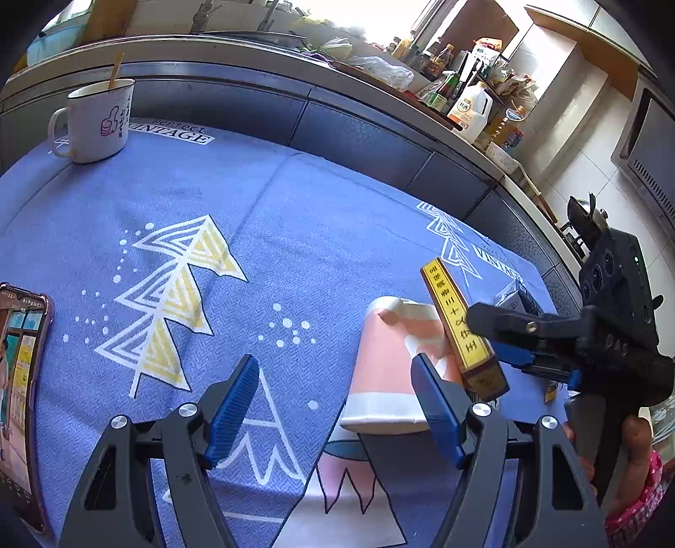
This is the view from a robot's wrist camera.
Measure the straight-line distance from the surface at (190,161) to the cluttered kitchen counter near (443,89). (Unit: millimetres)
=> 1044 mm
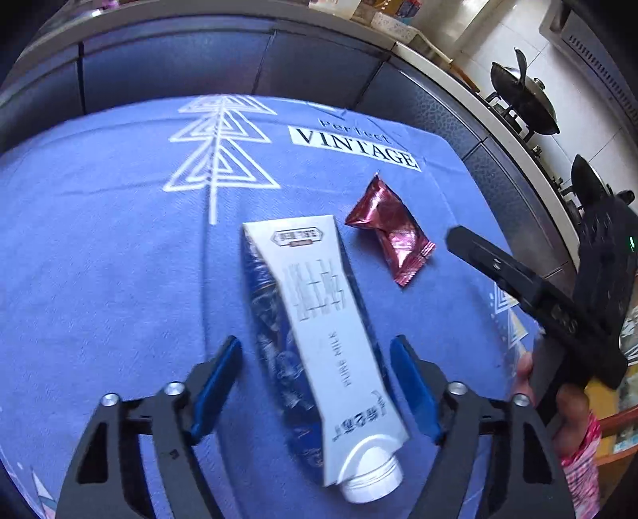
Measure the straight-line distance from the surface at (177,151) to the surface at (277,465). (Unit: millimetres)
=> 233 mm
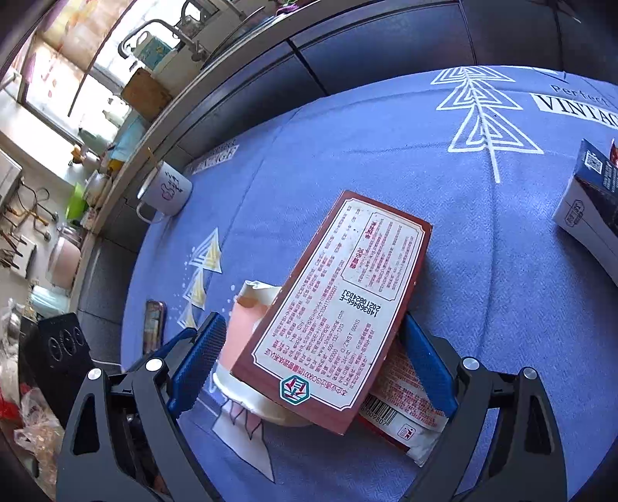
Measure the straight-line distance from the surface at (481,268) to the box near (336,305). (Unit: millimetres)
=> 92 mm
